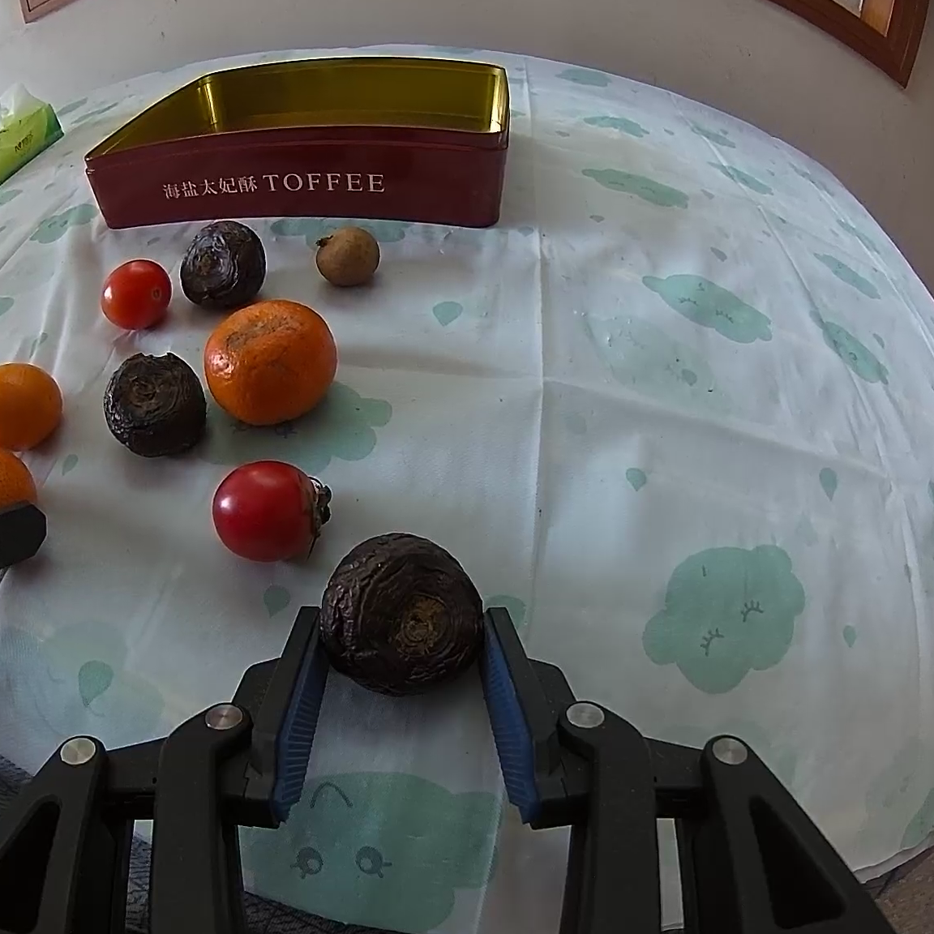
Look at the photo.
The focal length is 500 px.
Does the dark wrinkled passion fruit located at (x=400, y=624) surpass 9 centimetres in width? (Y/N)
N
